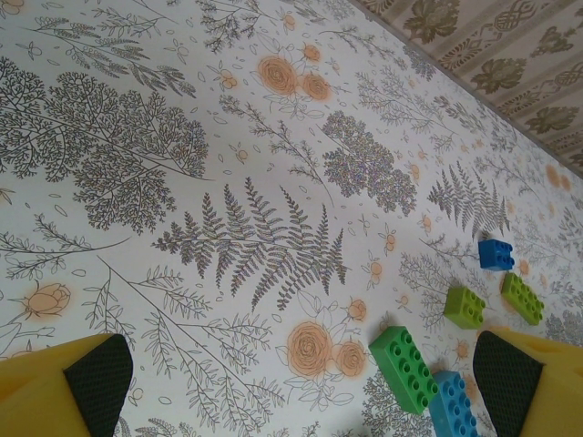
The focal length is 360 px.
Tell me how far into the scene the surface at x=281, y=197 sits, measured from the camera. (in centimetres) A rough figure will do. 29
